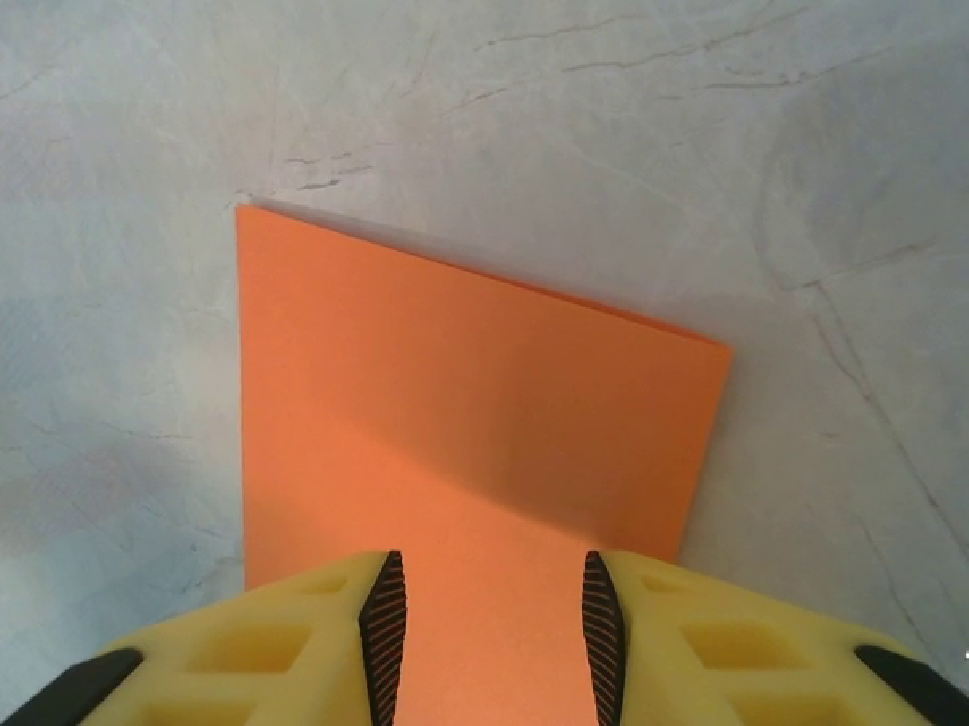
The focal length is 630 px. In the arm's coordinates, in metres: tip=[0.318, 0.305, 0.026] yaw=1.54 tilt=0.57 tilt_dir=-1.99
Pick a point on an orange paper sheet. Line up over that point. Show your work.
Orange paper sheet: pixel (475, 422)
Going straight down, the gripper lands at: (539, 533)
Error right in the image ≈ -0.013 m
Error up in the image ≈ 0.018 m
Image right, in the arm's axes = (cos(yaw), sin(yaw)) = (cos(1.54), sin(1.54)) = (0.031, 1.000)
Image up, in the arm's axes = (-sin(yaw), cos(yaw)) = (-1.000, 0.031)
Move = error right * image right + error up * image up = -0.013 * (0.031, 1.000) + 0.018 * (-1.000, 0.031) = (-0.018, -0.012) m
Goal = tip + move = (0.318, 0.305) + (-0.018, -0.012) = (0.300, 0.293) m
Length of the move = sqrt((-0.018)^2 + (-0.012)^2) = 0.022 m
Lined up before moving (within 0.02 m)? 0.022 >= 0.02, so no
